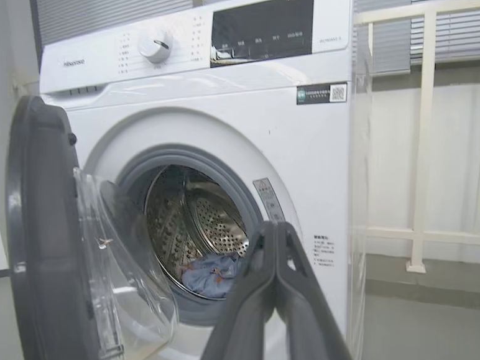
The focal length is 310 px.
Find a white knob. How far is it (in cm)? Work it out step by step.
Position in the image: (154, 45)
Endpoints: (137, 46), (171, 46)
Apparent size = 171 - 137 = 34 px
Physical size ≈ 5.0 cm
Distance = focal length * physical size / apparent size = 310 * 5.0 / 34 = 45.6 cm
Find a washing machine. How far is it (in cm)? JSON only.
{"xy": [206, 114], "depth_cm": 43.6}
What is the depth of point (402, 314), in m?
0.999
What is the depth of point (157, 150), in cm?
49.5
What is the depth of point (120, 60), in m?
0.461
